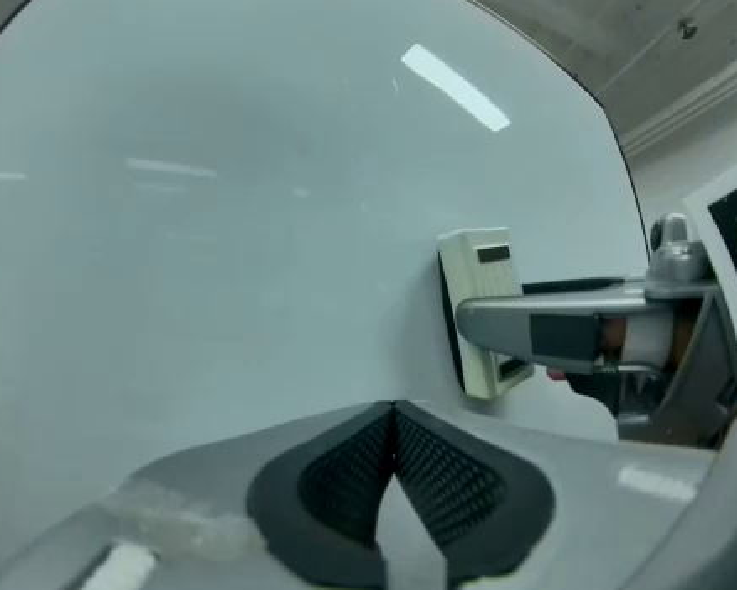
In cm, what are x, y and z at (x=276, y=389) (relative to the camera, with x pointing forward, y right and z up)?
(15.1, -5.7, -5.9)

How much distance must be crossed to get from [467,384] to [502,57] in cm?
50.6

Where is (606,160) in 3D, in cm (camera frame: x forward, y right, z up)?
(40.2, 55.5, 29.9)

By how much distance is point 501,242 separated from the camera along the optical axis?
16.7 cm

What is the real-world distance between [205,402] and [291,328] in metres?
0.07

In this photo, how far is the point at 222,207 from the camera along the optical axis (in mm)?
149

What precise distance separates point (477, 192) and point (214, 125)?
9.49 inches

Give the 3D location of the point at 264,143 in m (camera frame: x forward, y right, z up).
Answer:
(0.161, -0.078, 0.110)

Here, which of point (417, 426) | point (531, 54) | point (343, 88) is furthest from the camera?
point (531, 54)

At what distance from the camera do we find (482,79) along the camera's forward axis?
260 mm

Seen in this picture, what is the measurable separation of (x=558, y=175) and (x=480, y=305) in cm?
31.8

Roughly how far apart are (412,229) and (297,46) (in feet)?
0.70

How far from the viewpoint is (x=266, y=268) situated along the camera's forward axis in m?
0.16

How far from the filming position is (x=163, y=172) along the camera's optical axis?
134 millimetres

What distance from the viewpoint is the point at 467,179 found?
0.23 meters

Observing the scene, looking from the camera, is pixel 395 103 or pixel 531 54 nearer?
pixel 395 103

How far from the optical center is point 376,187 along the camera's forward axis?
19.0 cm

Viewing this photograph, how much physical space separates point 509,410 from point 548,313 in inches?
5.92

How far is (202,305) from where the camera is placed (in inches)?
5.56

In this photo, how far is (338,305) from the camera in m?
0.17

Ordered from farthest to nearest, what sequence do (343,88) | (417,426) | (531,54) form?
1. (531,54)
2. (343,88)
3. (417,426)

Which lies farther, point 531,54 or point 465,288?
point 531,54

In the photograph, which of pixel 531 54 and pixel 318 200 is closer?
pixel 318 200
